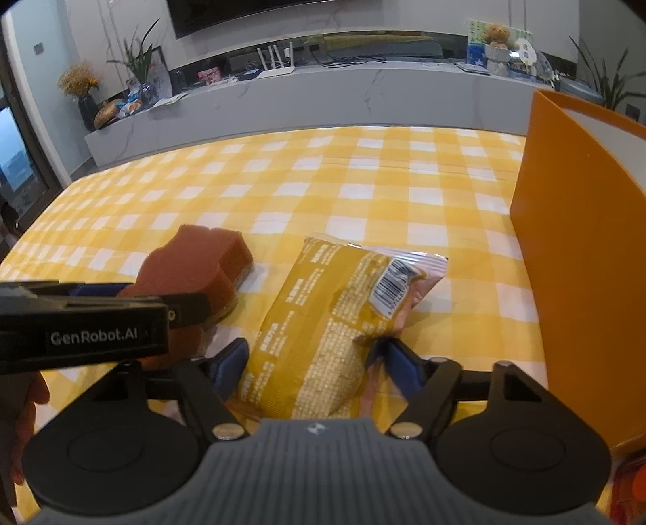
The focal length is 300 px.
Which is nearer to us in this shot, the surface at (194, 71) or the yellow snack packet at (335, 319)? yellow snack packet at (335, 319)
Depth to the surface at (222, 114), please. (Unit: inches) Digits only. 57.4
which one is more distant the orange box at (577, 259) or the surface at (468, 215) surface at (468, 215)
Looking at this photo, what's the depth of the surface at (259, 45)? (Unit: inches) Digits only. 52.6
